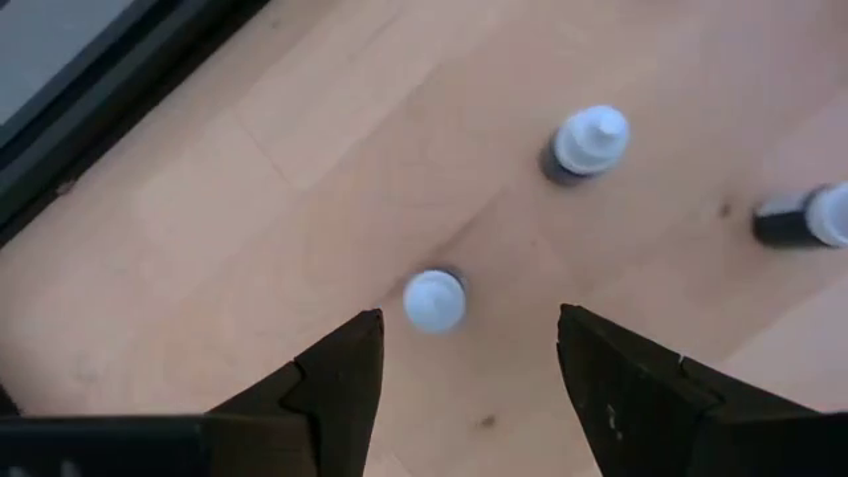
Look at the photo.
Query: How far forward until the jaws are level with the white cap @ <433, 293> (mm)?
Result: 15 mm.
